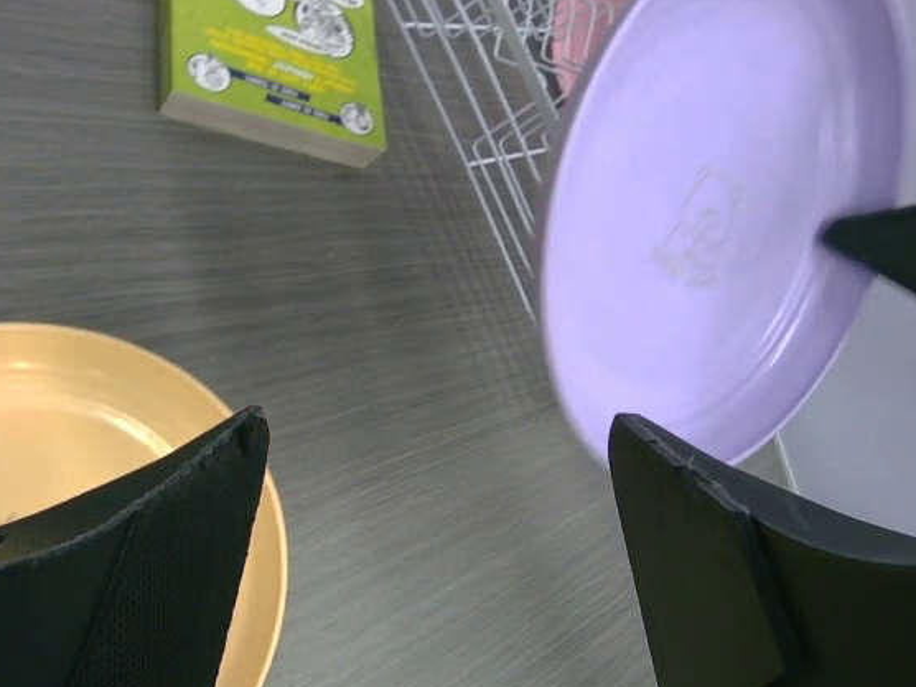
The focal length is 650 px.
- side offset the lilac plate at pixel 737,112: Right 10.5cm
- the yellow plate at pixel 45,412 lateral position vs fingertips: Left 16.6cm
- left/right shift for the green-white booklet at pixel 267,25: Left 10.6cm
